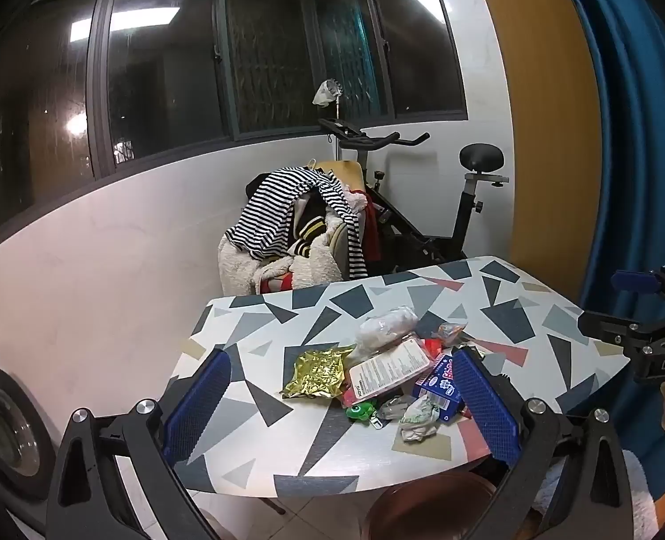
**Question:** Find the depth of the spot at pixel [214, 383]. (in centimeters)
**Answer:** Maybe 9.0 cm.

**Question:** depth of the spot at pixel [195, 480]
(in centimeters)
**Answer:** It's about 28.4 cm away.

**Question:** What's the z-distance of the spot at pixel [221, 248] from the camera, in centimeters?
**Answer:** I'd say 112.6 cm.

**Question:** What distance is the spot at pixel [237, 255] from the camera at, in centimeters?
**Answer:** I'd say 109.8 cm.

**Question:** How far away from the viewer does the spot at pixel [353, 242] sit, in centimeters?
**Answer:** Close to 98.8 cm.

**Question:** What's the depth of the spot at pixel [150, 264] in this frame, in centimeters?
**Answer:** Around 97.7 cm.

